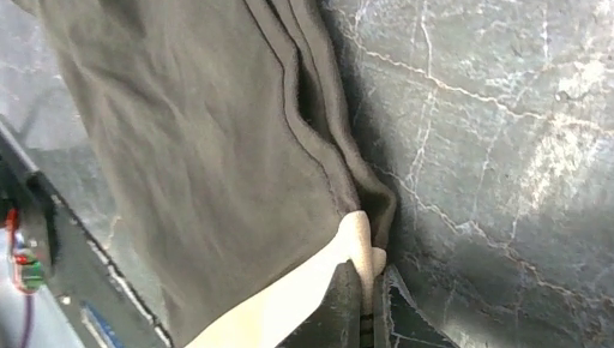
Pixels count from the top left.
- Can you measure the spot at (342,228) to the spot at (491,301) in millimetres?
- 44 mm
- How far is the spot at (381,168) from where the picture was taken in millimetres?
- 145 mm
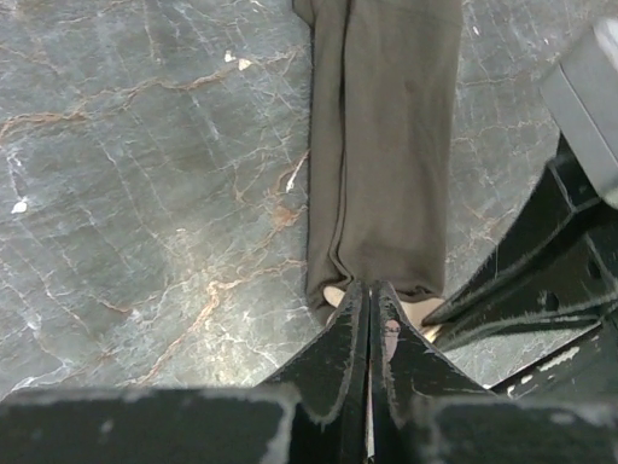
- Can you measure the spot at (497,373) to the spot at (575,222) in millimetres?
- 185 mm
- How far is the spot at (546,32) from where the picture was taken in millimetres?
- 355 mm
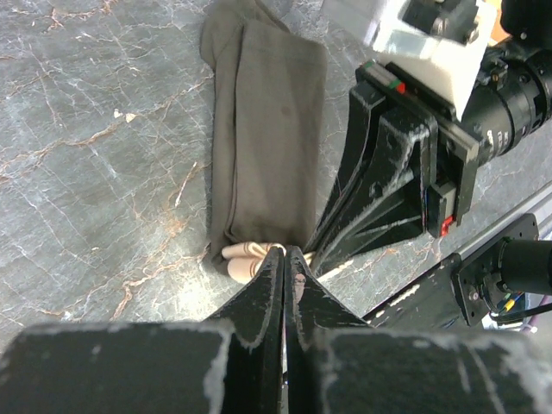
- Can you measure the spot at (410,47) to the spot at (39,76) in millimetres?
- 195 mm
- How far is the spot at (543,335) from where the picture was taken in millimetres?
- 508 mm
